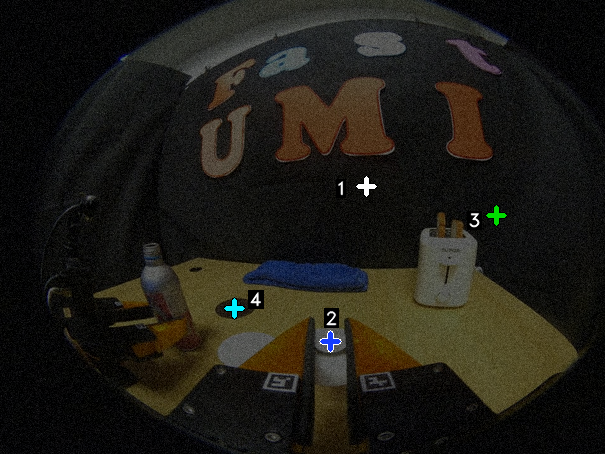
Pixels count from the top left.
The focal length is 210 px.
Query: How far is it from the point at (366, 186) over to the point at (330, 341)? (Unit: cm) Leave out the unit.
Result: 51.6
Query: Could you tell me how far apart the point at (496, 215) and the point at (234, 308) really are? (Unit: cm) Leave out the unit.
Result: 76.3
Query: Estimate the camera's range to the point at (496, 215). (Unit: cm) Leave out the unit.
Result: 37.3
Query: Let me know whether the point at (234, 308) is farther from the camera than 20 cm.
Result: yes
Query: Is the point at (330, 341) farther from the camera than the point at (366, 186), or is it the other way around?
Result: point at (366, 186)
